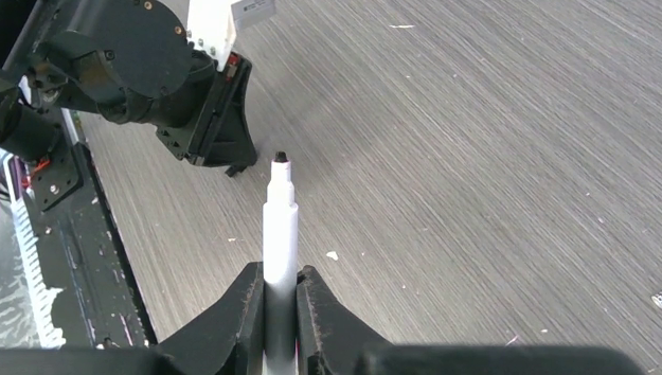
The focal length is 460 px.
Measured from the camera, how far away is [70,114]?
59.9cm

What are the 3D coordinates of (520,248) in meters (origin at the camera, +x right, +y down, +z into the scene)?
(0.142, 0.047, 0.358)

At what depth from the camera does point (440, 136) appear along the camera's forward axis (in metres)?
0.415

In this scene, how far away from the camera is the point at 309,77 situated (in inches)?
19.22

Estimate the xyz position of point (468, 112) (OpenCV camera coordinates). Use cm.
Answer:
(11.8, -6.4, 41.6)

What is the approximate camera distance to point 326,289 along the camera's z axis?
119 mm

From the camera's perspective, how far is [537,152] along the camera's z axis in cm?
38.3

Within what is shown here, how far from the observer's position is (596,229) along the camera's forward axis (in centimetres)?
34.7

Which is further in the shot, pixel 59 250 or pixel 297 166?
pixel 59 250

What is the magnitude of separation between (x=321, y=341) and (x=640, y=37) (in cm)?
42.3

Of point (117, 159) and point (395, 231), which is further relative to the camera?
point (117, 159)

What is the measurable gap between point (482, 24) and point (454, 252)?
0.218 m

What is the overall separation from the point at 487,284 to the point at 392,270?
73 mm

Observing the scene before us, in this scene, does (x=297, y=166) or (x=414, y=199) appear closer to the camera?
(x=414, y=199)

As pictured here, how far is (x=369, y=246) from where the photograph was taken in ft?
1.297

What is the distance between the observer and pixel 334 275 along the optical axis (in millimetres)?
394

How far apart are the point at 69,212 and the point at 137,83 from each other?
0.352 meters

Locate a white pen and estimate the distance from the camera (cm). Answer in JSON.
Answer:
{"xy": [279, 230], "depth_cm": 11.8}
